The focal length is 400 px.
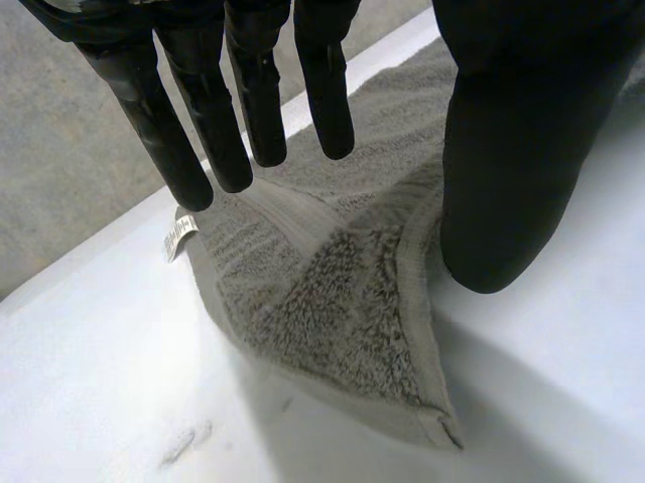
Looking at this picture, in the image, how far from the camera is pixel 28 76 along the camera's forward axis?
55.4 centimetres

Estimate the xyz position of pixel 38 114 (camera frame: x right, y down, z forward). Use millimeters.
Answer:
(-415, -191, 571)

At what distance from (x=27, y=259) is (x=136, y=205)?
18.3 cm

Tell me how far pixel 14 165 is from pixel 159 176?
19.9 centimetres

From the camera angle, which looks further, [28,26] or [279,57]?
[279,57]

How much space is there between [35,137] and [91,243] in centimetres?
17.2

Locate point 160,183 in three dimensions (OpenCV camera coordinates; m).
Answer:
(-0.276, -0.104, 0.670)

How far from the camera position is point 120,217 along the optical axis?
0.65 m

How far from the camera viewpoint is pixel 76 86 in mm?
580

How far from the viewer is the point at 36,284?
57.9 centimetres

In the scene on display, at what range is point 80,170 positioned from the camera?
615 millimetres

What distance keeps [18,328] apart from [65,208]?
0.24 m

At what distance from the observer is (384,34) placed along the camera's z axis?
765 millimetres

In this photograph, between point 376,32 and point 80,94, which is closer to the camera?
point 80,94

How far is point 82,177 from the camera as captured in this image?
0.62 meters

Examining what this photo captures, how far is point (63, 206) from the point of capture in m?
0.62

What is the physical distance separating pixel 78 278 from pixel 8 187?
22.7cm

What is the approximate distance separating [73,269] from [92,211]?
0.430 feet

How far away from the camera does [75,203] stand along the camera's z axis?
2.049 feet

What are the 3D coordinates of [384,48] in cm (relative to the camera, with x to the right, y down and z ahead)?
(10.9, -35.0, 70.1)
